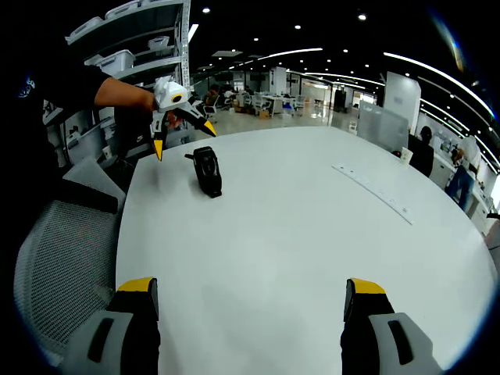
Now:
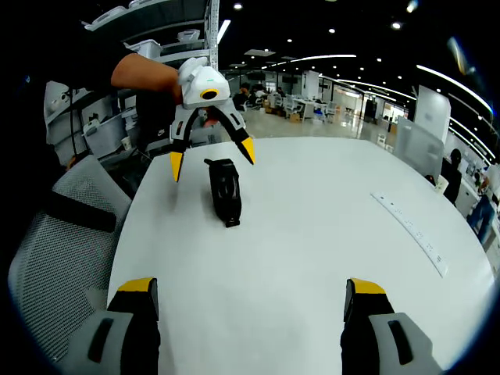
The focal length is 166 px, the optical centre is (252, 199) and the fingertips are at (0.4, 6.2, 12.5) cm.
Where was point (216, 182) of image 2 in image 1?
[200, 162]
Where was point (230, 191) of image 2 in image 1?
[212, 169]
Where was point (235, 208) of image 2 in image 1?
[217, 182]
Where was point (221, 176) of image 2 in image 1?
[204, 156]
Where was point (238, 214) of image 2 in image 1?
[220, 187]
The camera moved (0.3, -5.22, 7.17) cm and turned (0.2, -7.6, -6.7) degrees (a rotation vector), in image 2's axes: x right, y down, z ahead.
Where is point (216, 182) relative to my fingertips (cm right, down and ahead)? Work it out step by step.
Same point in image 1: (200, 162)
Lens distortion: too large to triangulate
Depth ≈ 25.7 cm
Right of the camera = (x - centre x) * depth / focal length = (216 - 252) * 25.7 / 166 = -5.6 cm
Down from the camera = (y - centre y) * depth / focal length = (182 - 199) * 25.7 / 166 = -2.6 cm
From the fingertips = (right, down, depth) - fingertips = (-5.6, -2.6, 25.7) - (0.4, 6.2, 12.5) = (-6.0, -8.8, 13.2) cm
Between the fingers? no
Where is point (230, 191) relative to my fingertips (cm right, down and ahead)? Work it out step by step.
Same point in image 1: (212, 169)
Lens distortion: small
Without the rotation = (212, 169) rotated by (-0.2, 7.6, 6.7) degrees = (238, 167)
Shift in y = 167 - 191 = -24 px
Pixels from centre = 167 - 199 = -32 px
Depth = (focal length * move down - pixels from centre * move ahead) / shift = (166 * (-5.22) - (-32) * 7.17) / (-24) = (-866.52 - (-229.44)) / (-24) = -637.08 / (-24) = 26.5 cm
Right of the camera = (x - centre x) * depth / focal length = (230 - 252) * 26.5 / 166 = -3.5 cm
Down from the camera = (y - centre y) * depth / focal length = (191 - 199) * 26.5 / 166 = -1.3 cm
From the fingertips = (right, down, depth) - fingertips = (-3.5, -1.3, 26.5) - (0.4, 6.2, 12.5) = (-3.9, -7.5, 14.0) cm
Between the fingers? no
